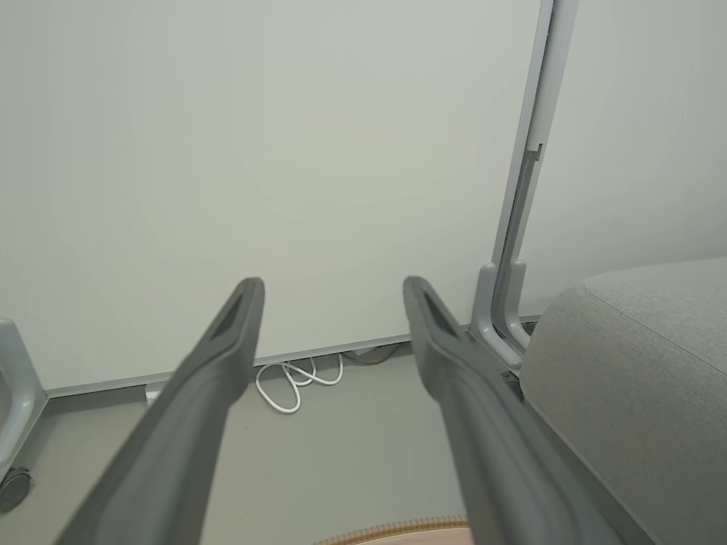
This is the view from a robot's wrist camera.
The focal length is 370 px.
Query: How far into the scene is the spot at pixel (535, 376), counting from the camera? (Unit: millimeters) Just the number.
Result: 628
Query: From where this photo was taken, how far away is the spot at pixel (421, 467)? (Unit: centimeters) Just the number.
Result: 66.5
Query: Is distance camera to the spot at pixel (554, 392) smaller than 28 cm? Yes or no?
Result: no
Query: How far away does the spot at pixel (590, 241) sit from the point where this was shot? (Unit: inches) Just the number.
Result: 36.5
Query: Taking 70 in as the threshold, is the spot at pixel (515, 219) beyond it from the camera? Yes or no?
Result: no
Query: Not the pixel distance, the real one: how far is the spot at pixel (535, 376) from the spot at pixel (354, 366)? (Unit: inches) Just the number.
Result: 15.9
